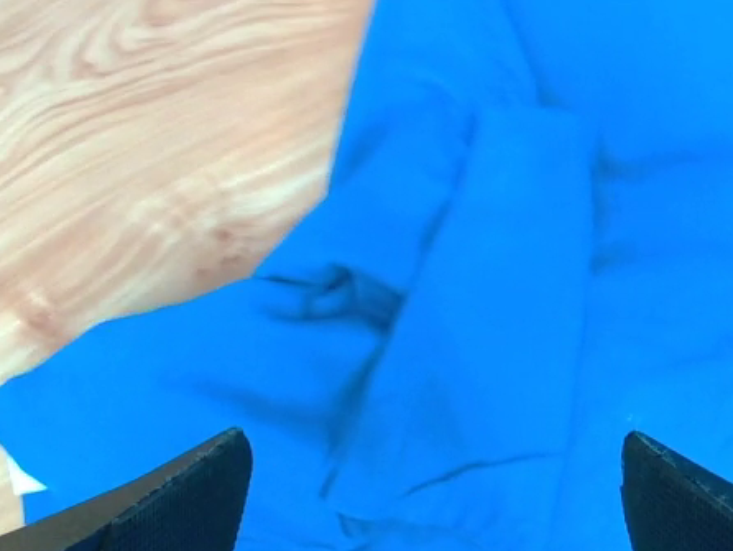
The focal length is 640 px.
For the next grasp on the blue cloth located at <636, 198>, shift left or shift right?
Answer:
right
How far back from the lens is the blue cloth located at <636, 198> (cm)? Leave out the unit.
Answer:
25.8
